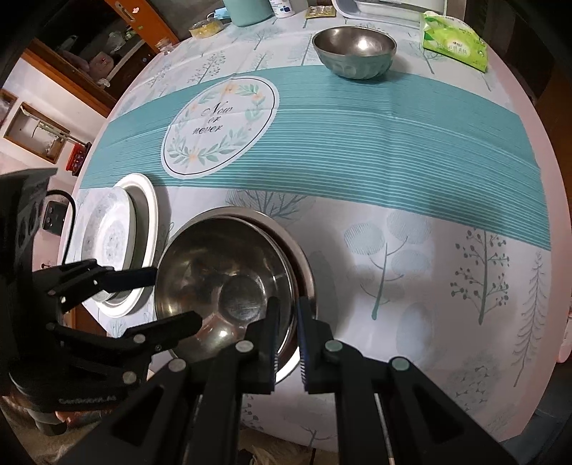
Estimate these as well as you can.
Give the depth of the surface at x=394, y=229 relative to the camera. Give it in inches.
About 7.1 in.

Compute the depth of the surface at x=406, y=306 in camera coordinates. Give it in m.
About 0.165 m.

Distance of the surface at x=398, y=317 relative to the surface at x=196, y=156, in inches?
About 11.8 in.

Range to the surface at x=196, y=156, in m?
About 0.261 m.

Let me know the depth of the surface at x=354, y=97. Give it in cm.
About 21.7 cm.

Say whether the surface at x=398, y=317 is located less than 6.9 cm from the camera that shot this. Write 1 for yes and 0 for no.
0

